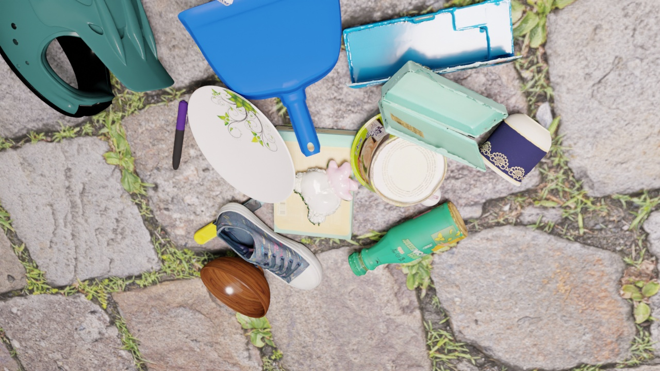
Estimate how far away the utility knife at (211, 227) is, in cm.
89.9
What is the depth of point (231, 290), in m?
0.871
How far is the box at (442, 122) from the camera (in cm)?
66.0
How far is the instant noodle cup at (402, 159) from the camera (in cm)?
73.9
